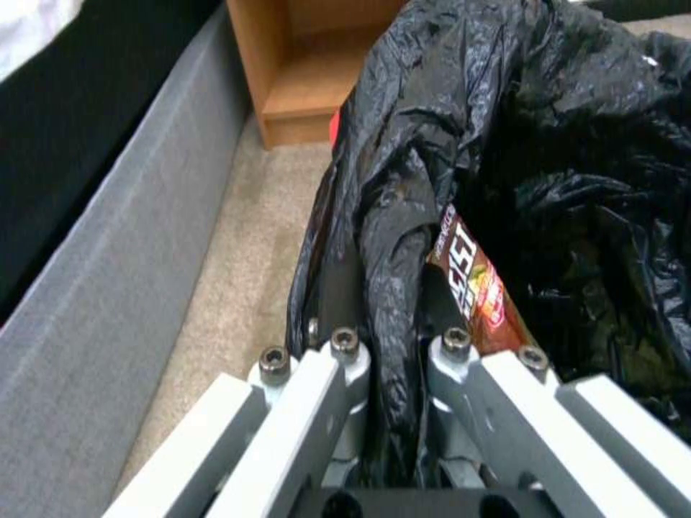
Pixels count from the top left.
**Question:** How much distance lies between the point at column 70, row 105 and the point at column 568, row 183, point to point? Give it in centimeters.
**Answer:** 51.1

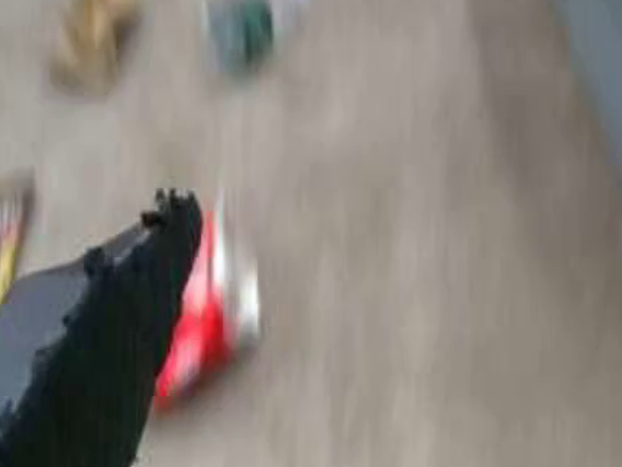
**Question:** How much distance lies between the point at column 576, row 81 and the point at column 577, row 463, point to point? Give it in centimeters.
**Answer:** 42.4

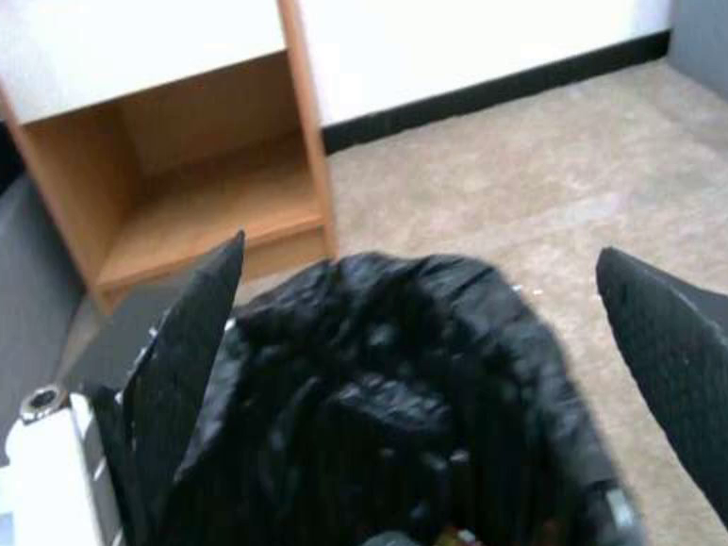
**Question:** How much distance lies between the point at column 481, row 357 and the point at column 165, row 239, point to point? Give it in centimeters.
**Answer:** 68.7

